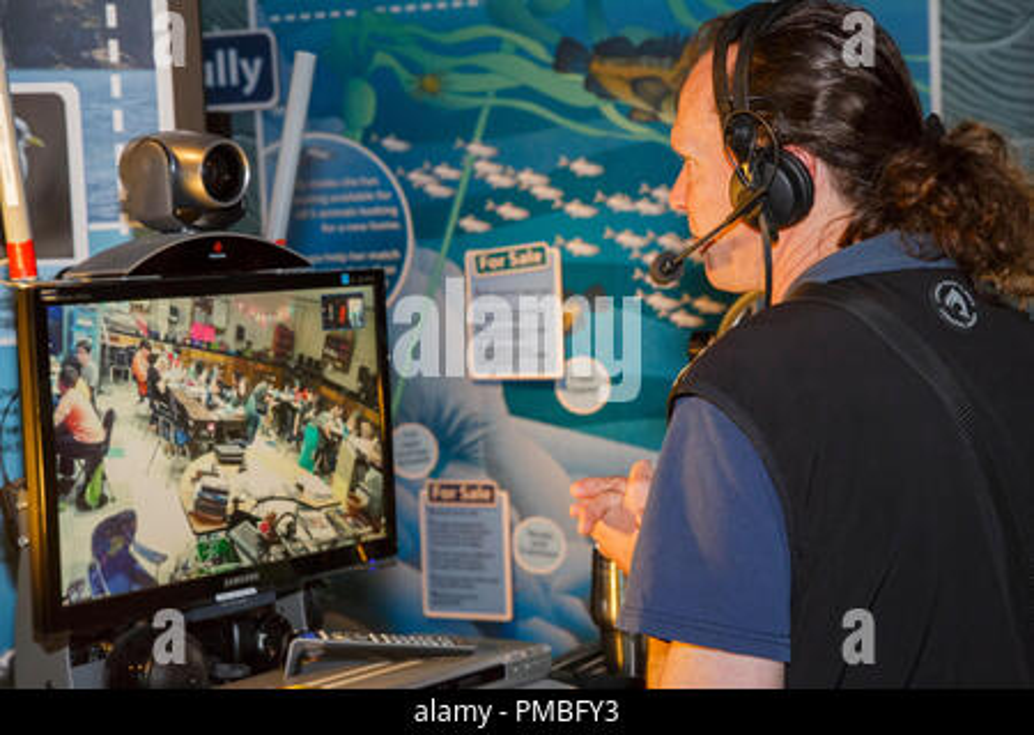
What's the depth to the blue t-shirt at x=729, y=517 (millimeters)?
1561mm
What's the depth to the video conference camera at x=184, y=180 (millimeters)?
2238mm
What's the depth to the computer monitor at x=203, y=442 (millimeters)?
2205mm
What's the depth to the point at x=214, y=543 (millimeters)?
2218mm
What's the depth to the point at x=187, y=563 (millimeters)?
2187mm
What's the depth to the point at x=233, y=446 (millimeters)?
2239mm
